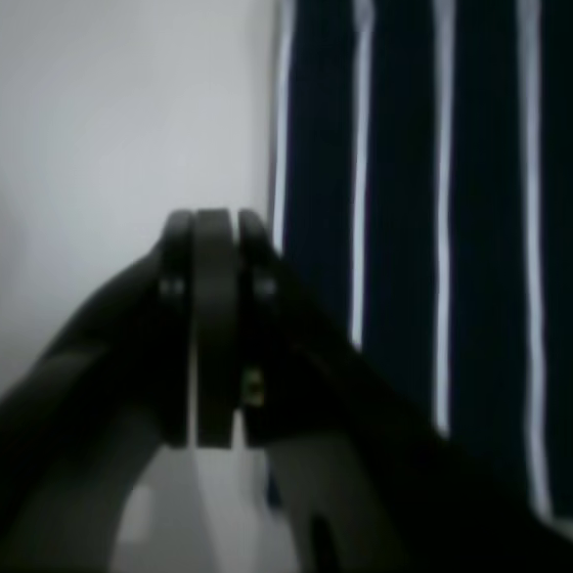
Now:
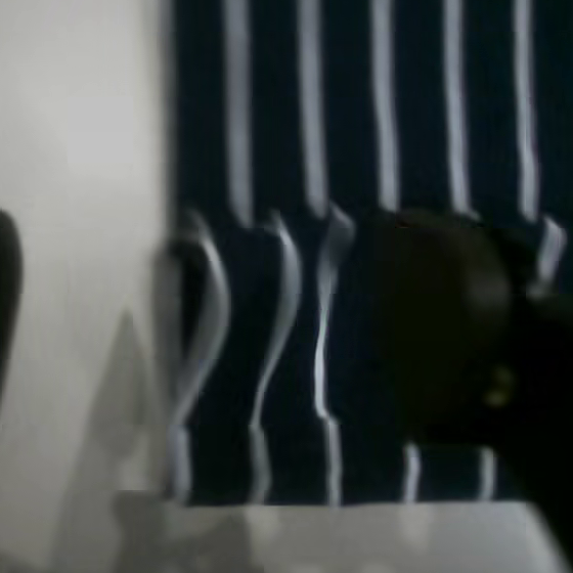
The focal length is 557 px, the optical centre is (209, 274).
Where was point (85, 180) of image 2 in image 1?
[228, 103]
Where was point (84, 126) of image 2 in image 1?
[225, 53]
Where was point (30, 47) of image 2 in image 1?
out of view
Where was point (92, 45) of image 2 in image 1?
out of view
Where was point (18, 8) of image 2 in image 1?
out of view
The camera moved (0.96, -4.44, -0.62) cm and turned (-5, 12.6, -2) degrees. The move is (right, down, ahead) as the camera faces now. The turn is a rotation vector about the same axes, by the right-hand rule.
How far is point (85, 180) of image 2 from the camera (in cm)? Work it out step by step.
Same point in image 1: (228, 103)
Lens distortion: small
Corrected for the turn = (228, 103) rotated by (5, -12.6, 2) degrees = (110, 43)
Shift in y = 43 - 180 = -137 px
Pixels from centre = 43 - 274 = -231 px
Depth = (focal length × move down - pixels from centre × move ahead) / shift = (557 × (-4.44) - (-231) × (-0.62)) / (-137) = (-2473.08 - 143.22) / (-137) = -2616.3 / (-137) = 19.1 cm
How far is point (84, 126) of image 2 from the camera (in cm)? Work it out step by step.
Same point in image 1: (225, 53)
Lens distortion: small
Corrected for the turn = (225, 53) rotated by (5, -12.6, 2) degrees = (108, -11)
Shift in y = -11 - 126 = -137 px
Pixels from centre = -11 - 274 = -285 px
Depth = (focal length × move down - pixels from centre × move ahead) / shift = (557 × (-4.44) - (-285) × (-0.62)) / (-137) = (-2473.08 - 176.7) / (-137) = -2649.78 / (-137) = 19.3 cm
